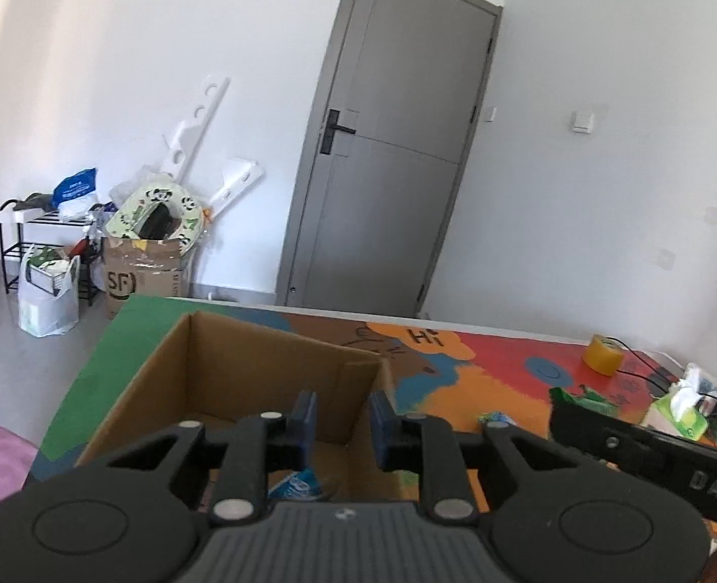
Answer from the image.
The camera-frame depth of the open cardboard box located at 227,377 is twenty-eight centimetres.
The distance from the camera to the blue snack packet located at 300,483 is twenty-three centimetres.
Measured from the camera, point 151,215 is one hundred forty-three centimetres away.
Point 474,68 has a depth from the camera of one hundred seventy-five centimetres.
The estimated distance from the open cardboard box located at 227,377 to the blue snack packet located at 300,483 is ten centimetres.
